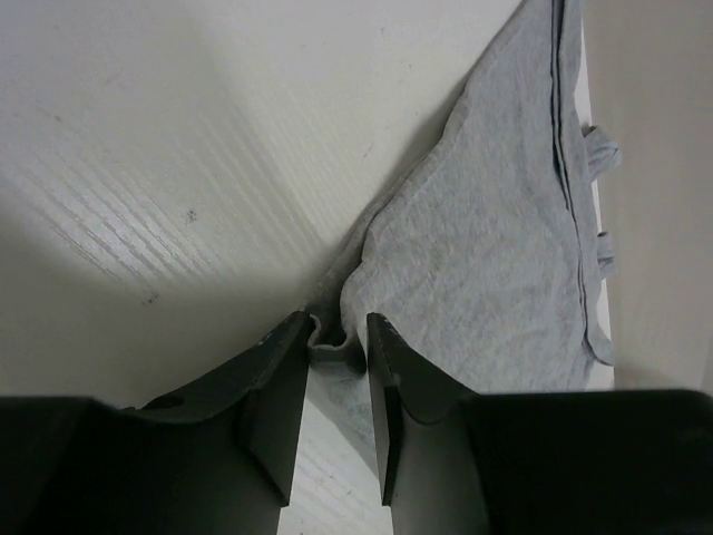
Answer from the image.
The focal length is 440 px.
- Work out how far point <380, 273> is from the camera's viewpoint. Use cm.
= 18
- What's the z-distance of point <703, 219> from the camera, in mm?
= 440
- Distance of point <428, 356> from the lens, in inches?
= 9
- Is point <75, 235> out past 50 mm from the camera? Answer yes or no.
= Yes.
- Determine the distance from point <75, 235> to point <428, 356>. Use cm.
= 17
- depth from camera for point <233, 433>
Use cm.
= 7
